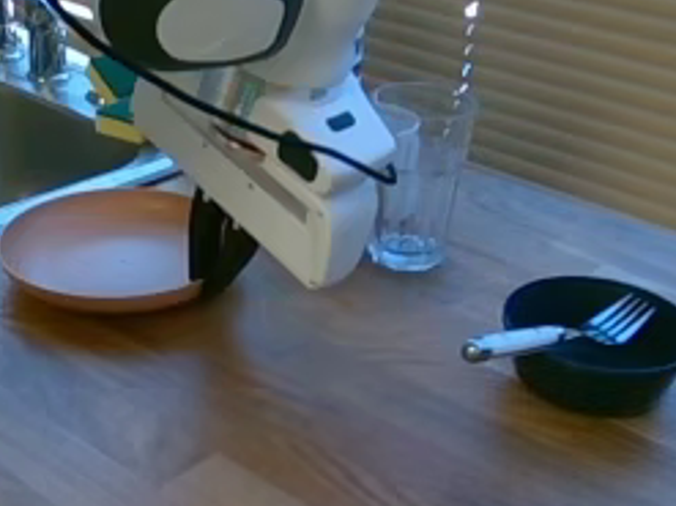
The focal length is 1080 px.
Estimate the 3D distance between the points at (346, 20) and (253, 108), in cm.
7.4
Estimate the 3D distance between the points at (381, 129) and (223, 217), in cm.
14.2
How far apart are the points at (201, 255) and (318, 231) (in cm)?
13.5
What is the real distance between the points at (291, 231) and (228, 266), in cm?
8.5
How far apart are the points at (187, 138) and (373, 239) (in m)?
0.14
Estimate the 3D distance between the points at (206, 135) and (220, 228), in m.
0.07
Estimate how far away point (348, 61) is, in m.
0.61
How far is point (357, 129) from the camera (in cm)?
63.1
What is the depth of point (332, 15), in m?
0.57
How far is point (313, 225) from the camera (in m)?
0.65
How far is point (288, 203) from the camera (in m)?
0.67
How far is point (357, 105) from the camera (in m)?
0.64
